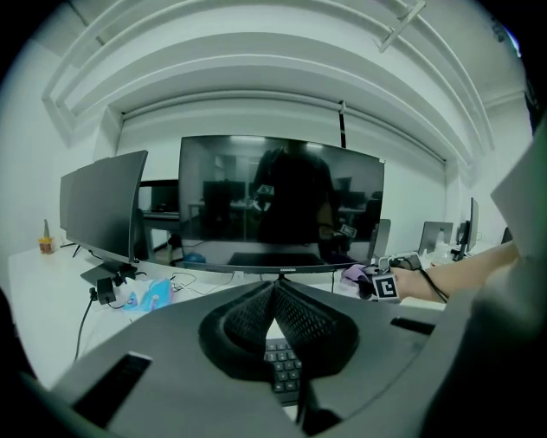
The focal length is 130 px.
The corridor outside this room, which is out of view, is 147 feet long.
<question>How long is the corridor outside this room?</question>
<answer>The corridor outside this room is 147 feet long.</answer>
<question>For this image, is the camera closer to the spot at (354, 228) or not, when compared with the spot at (375, 154)?</question>
<answer>yes</answer>
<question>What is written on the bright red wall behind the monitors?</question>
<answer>The wall behind the monitors is white, not red, and no writing can be seen on it.</answer>
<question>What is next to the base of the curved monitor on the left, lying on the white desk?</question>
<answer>a blue and white packet</answer>
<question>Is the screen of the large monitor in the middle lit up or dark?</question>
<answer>dark, with reflections</answer>
